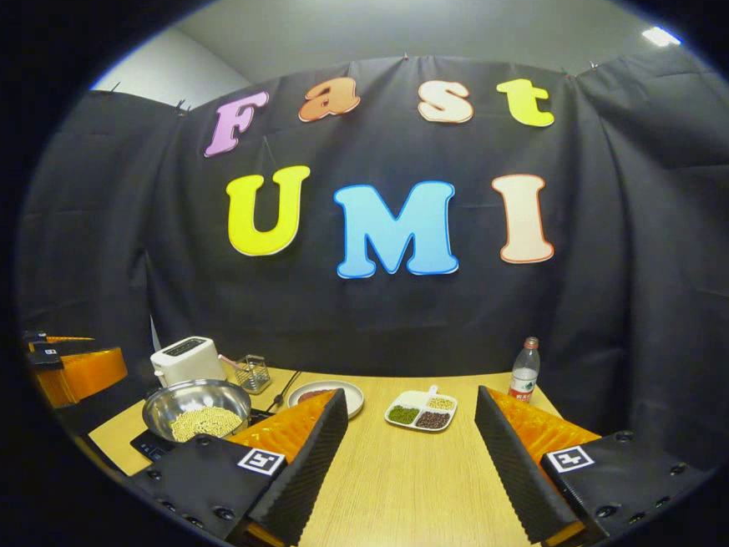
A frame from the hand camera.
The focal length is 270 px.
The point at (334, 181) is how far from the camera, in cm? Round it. 76
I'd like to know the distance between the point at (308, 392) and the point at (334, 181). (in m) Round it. 0.68
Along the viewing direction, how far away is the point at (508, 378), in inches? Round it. 25
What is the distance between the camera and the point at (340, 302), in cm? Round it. 79
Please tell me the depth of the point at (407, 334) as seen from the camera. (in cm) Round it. 76
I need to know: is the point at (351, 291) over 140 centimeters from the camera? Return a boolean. false
